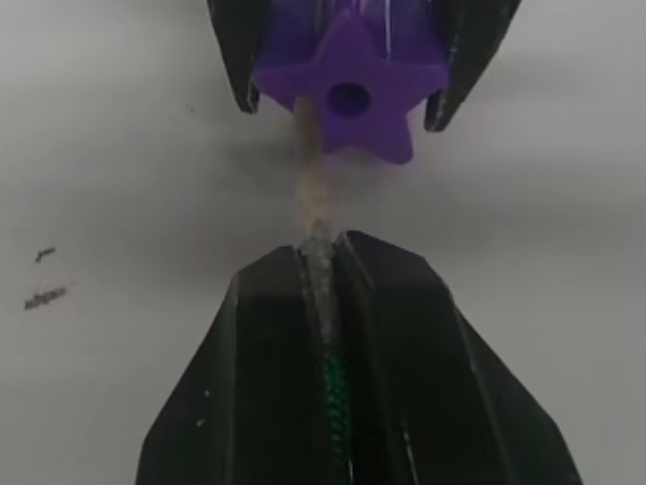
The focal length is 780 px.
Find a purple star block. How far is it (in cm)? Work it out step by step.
Position in the image: (351, 44)
Edges: (272, 10), (439, 89)
Size in the image = √((439 − 272)² + (89 − 10)²) = 185 px
Physical size ≈ 3.2 cm
Depth = focal length × physical size / size in the image = 780 × 3.2 / 185 = 13.5 cm
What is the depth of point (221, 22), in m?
0.130
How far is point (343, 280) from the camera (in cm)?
8.8
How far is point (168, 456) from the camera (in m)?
0.067
